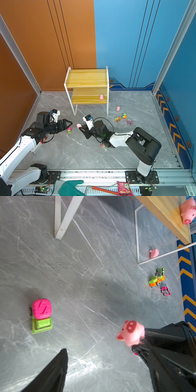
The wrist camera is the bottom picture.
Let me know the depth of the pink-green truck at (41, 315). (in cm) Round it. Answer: 18 cm.
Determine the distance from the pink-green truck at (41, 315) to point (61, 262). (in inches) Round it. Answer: 4 in.
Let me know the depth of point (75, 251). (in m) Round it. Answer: 0.26 m.
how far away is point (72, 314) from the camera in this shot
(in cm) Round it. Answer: 24 cm.
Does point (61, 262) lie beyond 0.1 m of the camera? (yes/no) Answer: Yes.
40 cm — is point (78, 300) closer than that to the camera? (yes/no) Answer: Yes.
